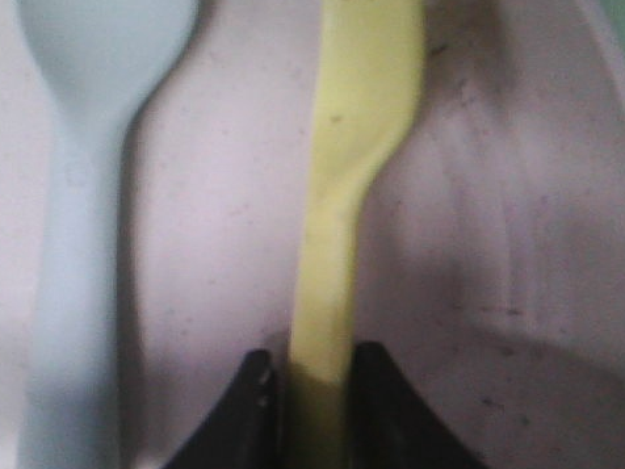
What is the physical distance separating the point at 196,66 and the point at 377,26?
0.108ft

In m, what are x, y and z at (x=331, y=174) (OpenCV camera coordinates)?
(0.003, -0.010, 0.110)

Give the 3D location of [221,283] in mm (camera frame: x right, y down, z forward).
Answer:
(-17, 9, 123)

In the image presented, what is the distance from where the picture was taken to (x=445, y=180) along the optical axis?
4.88 inches

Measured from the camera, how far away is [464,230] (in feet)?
0.405

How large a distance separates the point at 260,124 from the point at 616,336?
2.83 inches

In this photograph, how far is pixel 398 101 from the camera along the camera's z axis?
0.352 feet

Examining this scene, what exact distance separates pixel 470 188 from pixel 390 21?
3.6 cm

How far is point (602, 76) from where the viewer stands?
103 millimetres

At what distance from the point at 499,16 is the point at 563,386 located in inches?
2.55

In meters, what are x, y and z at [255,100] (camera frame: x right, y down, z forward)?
(-0.011, -0.025, 0.120)

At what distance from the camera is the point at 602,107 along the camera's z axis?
0.104 m

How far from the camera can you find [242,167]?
121 millimetres

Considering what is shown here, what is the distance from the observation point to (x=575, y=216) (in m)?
0.110

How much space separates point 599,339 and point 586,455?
0.78 inches

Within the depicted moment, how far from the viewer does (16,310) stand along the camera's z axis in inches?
4.87

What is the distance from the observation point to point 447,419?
0.125 metres

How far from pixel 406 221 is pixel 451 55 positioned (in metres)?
0.031
